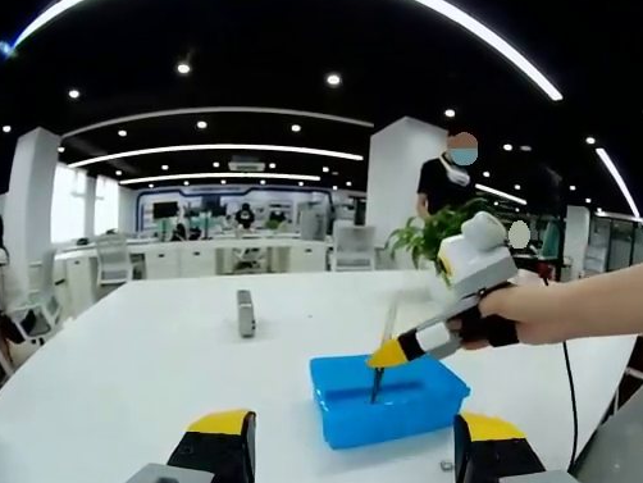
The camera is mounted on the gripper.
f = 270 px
> Tell me how far it is between the surface at x=341, y=367 and the surface at x=432, y=424. Tell me briefly.
Somewhere around 13.7 centimetres.
> Is the distance from the camera to the surface at x=154, y=261 smaller than the distance from the camera to the surface at x=341, y=367?
No
> Measure the straight-line distance from the surface at x=464, y=247 to the surface at x=473, y=436. Tell me briefly.
~20.1 centimetres
